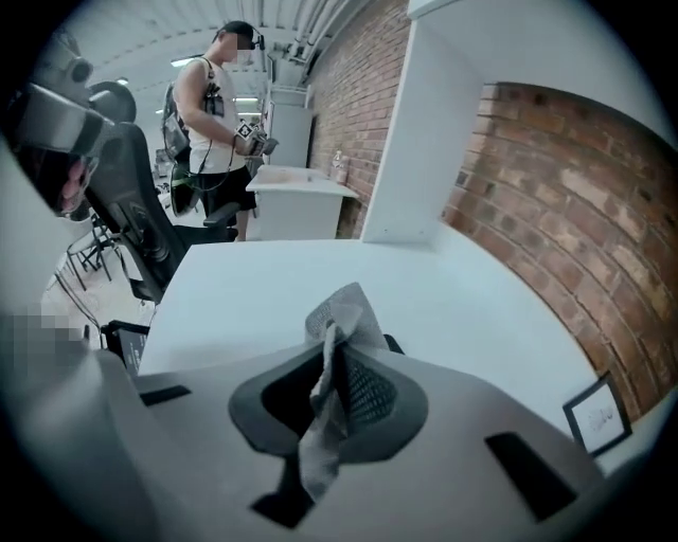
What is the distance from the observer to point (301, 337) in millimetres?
166

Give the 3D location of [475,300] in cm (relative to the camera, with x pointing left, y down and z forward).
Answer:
(-29.6, 7.1, 27.8)

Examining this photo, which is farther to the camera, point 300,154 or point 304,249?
point 300,154

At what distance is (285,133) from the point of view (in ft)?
5.506

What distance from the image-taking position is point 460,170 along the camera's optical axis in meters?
0.372

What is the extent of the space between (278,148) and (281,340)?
94.24 inches

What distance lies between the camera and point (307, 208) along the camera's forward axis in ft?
2.795

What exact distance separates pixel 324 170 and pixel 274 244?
151.0cm

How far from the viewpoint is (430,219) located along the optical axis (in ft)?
1.310

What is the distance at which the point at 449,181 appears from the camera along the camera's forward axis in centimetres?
33.7

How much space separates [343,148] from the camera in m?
1.068

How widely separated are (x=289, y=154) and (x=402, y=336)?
2415 mm

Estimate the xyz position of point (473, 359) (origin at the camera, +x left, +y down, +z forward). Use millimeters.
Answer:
(-194, 131, 169)

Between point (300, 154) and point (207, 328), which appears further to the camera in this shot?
point (300, 154)

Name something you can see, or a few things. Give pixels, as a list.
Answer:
- cloth (326, 436)
- person (217, 116)

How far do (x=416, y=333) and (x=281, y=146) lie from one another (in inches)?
95.84

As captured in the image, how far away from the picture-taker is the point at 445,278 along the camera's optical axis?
1.043ft

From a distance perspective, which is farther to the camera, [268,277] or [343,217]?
[343,217]
